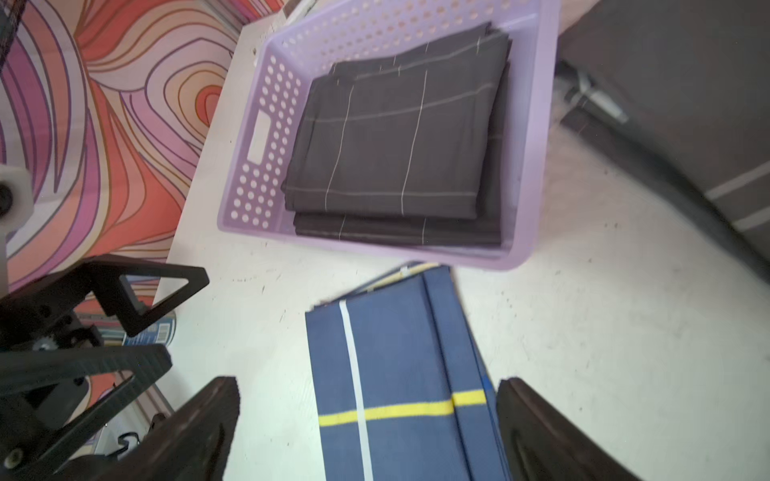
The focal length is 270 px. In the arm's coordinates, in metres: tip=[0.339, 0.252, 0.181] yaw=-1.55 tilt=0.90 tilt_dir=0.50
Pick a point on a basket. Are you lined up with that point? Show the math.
Basket: at (359, 29)
Spot straight below the gripper: (471, 357)
Offset right in the picture ≈ -0.078 m
Offset up in the picture ≈ 0.331 m
Picture right, in the arm's axes = (cos(yaw), sin(yaw)) = (cos(-1.55), sin(-1.55)) = (0.021, -1.000)
Picture up, in the arm's axes = (-sin(yaw), cos(yaw)) = (1.000, 0.021)
Move = offset right * picture right + offset up * picture up = -0.078 * (0.021, -1.000) + 0.331 * (1.000, 0.021) = (0.329, 0.085) m
Goal = tip + move = (0.339, 0.252) + (0.329, 0.085) = (0.668, 0.337) m
Distance to move = sqrt(0.329^2 + 0.085^2) = 0.340 m
Lined up (within 0.02 m)? 0.340 >= 0.02, so no
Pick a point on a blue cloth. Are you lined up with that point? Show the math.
Blue cloth: at (426, 386)
Spot straight below the gripper: (471, 357)
Offset right in the picture ≈ -0.042 m
Offset up in the picture ≈ -0.024 m
Picture right, in the arm's axes = (cos(yaw), sin(yaw)) = (cos(-1.55), sin(-1.55)) = (0.021, -1.000)
Picture up, in the arm's axes = (-sin(yaw), cos(yaw)) = (1.000, 0.021)
Move = offset right * picture right + offset up * picture up = -0.042 * (0.021, -1.000) + (-0.024) * (1.000, 0.021) = (-0.025, 0.041) m
Goal = tip + move = (0.339, 0.252) + (-0.025, 0.041) = (0.314, 0.293) m
Distance to move = sqrt((-0.025)^2 + 0.041^2) = 0.048 m
Lined up (within 0.02 m)? 0.048 >= 0.02, so no
